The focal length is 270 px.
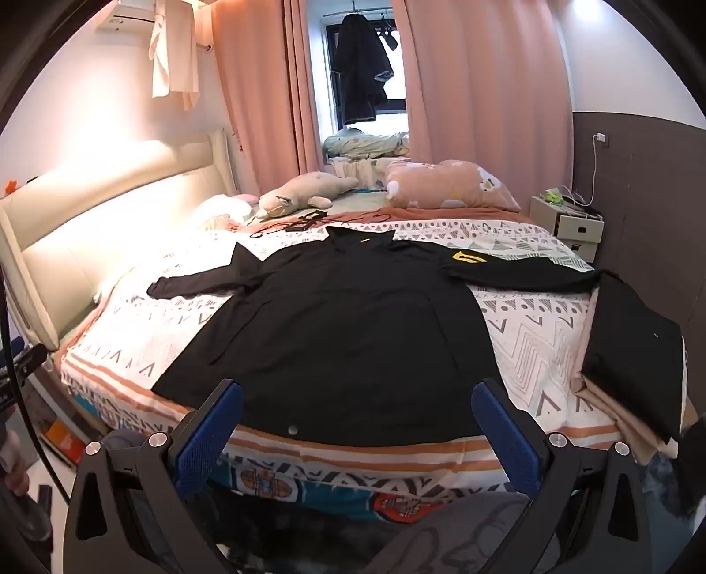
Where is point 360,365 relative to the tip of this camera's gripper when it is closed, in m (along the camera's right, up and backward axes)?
(0.006, -0.067, -0.328)

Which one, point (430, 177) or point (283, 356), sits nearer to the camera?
point (283, 356)

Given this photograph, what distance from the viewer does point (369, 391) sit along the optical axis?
0.41 metres

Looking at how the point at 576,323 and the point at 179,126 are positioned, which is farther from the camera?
the point at 179,126

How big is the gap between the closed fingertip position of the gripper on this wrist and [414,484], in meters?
0.31

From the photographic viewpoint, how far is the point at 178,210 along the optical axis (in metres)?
1.23

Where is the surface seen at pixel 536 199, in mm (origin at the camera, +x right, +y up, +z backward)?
(1233, 711, -1472)

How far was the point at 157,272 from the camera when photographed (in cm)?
83.3

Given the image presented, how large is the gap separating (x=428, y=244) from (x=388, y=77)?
1.84 m

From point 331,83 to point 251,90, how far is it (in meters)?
0.77

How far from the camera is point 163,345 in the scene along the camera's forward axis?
0.55 meters

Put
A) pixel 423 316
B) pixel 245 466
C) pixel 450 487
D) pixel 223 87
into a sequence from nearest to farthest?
pixel 450 487, pixel 245 466, pixel 423 316, pixel 223 87

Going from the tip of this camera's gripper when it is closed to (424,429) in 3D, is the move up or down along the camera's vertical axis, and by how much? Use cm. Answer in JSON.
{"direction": "down", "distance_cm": 13.1}

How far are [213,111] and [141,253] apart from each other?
4.324 feet

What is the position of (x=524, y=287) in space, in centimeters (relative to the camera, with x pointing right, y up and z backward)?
(40.5, 4.0, -57.0)

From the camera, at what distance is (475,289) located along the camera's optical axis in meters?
0.62

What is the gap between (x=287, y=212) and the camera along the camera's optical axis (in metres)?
1.37

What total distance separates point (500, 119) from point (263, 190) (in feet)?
5.66

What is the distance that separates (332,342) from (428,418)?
0.781 feet

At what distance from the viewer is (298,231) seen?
112.9cm

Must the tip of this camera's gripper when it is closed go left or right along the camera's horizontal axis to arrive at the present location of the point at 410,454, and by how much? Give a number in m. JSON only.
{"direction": "right", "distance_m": 0.071}

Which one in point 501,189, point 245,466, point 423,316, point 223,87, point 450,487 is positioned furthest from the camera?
point 223,87

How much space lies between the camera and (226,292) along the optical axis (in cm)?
72.7

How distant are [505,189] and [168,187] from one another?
1781mm

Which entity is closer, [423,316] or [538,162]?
[423,316]

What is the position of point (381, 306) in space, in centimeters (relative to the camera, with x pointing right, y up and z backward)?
(5.5, -0.5, -59.4)

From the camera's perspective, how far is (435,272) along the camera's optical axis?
27.26 inches
